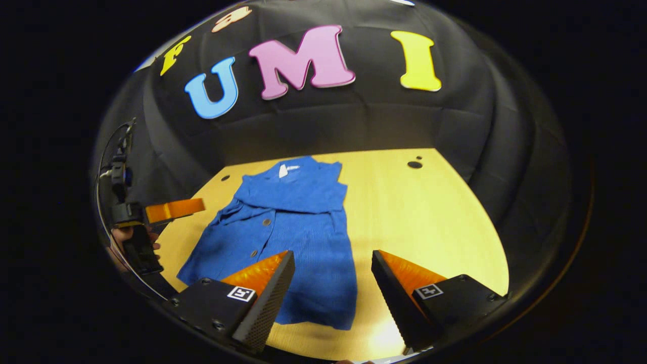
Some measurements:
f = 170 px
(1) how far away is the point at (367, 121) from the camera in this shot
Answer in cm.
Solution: 58.2 centimetres.
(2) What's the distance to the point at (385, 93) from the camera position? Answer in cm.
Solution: 48.2 centimetres.
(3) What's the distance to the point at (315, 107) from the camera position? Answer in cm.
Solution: 56.6 centimetres.
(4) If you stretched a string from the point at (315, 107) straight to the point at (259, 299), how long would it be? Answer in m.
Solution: 0.656 metres.
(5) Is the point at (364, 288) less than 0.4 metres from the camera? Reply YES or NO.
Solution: YES.
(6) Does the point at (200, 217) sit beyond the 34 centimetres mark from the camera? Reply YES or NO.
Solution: YES.
